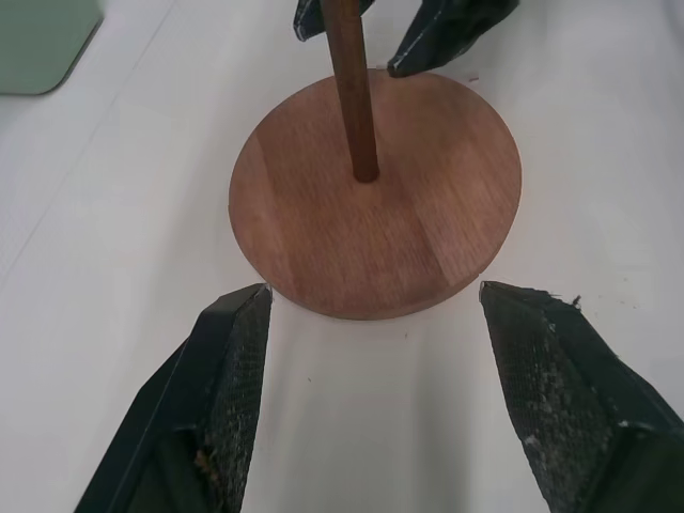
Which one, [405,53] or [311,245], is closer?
[405,53]

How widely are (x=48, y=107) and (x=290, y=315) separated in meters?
0.241

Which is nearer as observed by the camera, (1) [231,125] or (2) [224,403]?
(2) [224,403]

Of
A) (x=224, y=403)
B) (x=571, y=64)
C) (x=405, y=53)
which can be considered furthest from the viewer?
(x=571, y=64)

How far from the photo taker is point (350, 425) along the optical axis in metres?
0.165

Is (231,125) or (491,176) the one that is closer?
(491,176)

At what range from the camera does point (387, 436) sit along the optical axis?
0.160m

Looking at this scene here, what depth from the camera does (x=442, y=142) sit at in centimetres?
19.5

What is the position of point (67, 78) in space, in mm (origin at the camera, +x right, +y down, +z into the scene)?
(-194, -127, 295)

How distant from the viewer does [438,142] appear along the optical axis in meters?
0.196

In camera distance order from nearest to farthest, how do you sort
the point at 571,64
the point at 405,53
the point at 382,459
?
the point at 405,53 → the point at 382,459 → the point at 571,64

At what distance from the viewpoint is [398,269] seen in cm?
17.3

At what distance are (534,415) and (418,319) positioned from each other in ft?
0.329

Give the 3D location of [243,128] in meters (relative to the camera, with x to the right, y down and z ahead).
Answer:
(-0.056, -0.074, 0.240)

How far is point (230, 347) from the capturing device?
71 mm

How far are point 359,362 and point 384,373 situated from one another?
0.43 inches

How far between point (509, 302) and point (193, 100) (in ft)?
0.779

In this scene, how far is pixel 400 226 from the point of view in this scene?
181 millimetres

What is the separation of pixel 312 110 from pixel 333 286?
99 mm

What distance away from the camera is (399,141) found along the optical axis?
199 millimetres

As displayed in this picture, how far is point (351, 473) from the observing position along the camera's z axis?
0.157 meters

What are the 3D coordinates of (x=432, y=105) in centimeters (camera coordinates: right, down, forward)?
(4.4, -7.5, 20.5)
